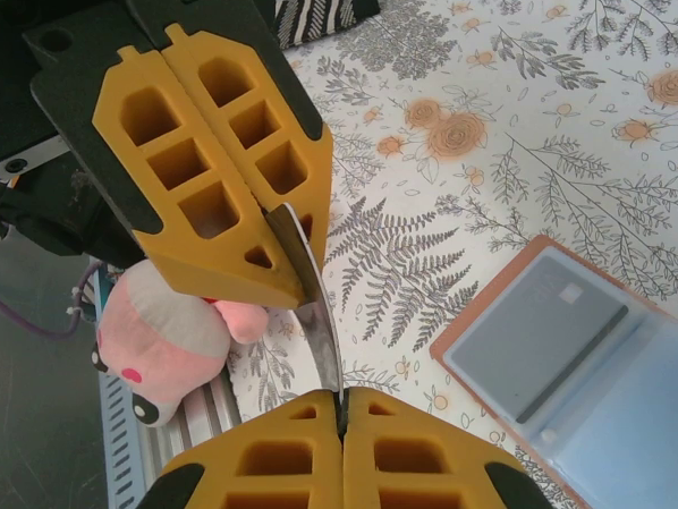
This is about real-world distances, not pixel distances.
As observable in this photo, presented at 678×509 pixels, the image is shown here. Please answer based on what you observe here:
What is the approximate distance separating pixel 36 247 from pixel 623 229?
0.673m

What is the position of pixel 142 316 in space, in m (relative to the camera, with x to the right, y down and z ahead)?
(-0.140, 0.044, 0.317)

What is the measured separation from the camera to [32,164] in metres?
0.138

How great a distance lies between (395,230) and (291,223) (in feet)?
0.840

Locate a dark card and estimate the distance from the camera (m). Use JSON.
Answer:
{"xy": [543, 341], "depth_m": 0.249}

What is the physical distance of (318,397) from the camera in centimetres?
8.6

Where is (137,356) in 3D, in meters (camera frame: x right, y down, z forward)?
(-0.141, 0.071, 0.312)

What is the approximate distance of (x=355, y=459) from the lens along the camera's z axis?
0.064 meters

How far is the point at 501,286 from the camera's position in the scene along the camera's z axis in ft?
0.913

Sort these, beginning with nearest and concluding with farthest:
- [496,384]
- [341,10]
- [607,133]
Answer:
[496,384] → [607,133] → [341,10]

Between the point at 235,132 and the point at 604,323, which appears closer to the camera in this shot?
the point at 235,132

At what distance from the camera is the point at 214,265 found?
0.315 ft

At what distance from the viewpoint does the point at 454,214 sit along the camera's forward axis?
32.2 centimetres

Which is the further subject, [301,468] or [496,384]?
[496,384]

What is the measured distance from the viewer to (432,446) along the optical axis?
70 millimetres

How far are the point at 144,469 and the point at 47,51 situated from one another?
0.355m

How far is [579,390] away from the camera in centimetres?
23.1
